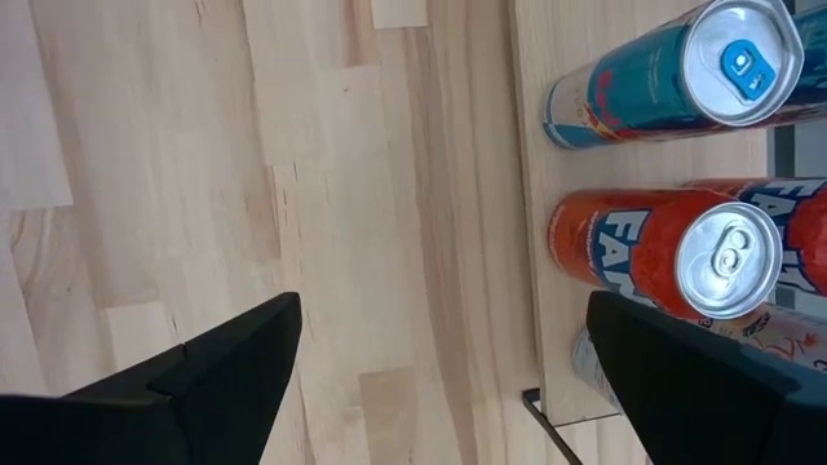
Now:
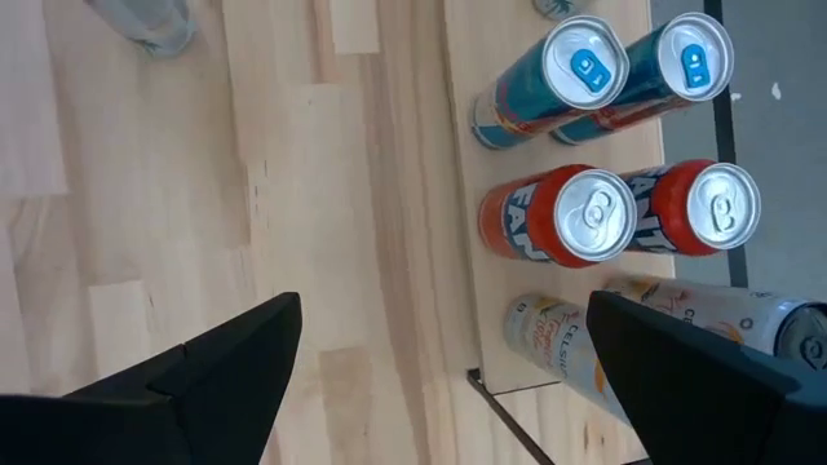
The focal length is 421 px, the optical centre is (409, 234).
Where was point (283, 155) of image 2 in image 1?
[315, 154]
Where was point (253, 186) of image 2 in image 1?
[282, 191]
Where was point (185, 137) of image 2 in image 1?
[201, 135]
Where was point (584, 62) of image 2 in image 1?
[740, 58]
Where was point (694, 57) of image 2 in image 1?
out of view
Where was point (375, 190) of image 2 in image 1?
[422, 193]
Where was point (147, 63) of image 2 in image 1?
[151, 49]
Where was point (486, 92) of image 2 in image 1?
[568, 83]
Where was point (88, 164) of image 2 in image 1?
[92, 170]
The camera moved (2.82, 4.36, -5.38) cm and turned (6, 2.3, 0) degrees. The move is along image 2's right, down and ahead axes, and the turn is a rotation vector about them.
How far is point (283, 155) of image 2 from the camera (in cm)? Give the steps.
Match in image 1: (315, 154)
Lens distortion: small
Corrected for the turn = (315, 154) rotated by (-6, -2.3, 0) degrees = (299, 198)
Disparity in y = 198 − 155 = 43 px
Pixels from centre = 198 − 234 = -36 px
Depth = (focal length × move down − pixels from centre × move ahead) / disparity = (421 × 4.36 − (-36) × (-5.38)) / 43 = (1835.56 − 193.68) / 43 = 1641.88 / 43 = 38.2 cm
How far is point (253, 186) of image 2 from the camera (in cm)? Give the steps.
Match in image 1: (282, 191)
Lens distortion: small
Corrected for the turn = (282, 191) rotated by (-6, -2.3, 0) degrees = (264, 235)
Disparity in y = 235 − 186 = 49 px
Pixels from centre = 235 − 234 = 1 px
Depth = (focal length × move down − pixels from centre × move ahead) / disparity = (421 × 4.36 − 1 × (-5.38)) / 49 = (1835.56 − (-5.38)) / 49 = 1840.94 / 49 = 37.6 cm
